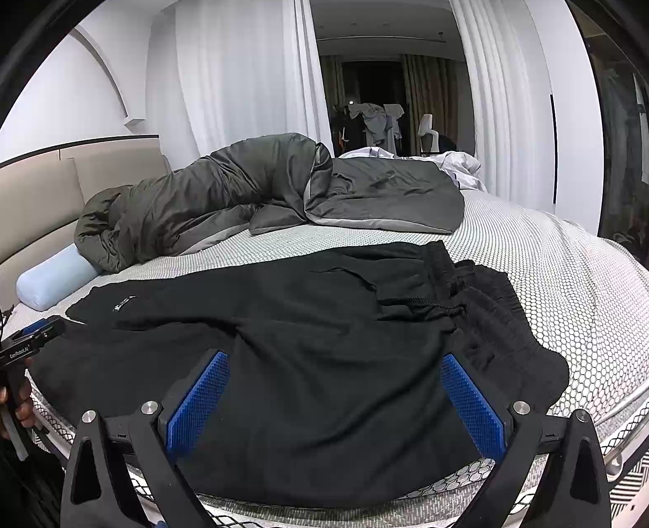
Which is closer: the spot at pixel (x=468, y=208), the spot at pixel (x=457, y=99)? The spot at pixel (x=468, y=208) sits closer.
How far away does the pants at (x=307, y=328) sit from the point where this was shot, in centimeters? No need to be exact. Roughly 26 centimetres.
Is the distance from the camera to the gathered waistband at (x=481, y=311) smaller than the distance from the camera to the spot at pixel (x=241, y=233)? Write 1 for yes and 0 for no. 1
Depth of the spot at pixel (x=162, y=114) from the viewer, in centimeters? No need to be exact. The camera is 186 centimetres from the spot at pixel (x=162, y=114).
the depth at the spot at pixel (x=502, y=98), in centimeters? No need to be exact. Its depth is about 178 centimetres.
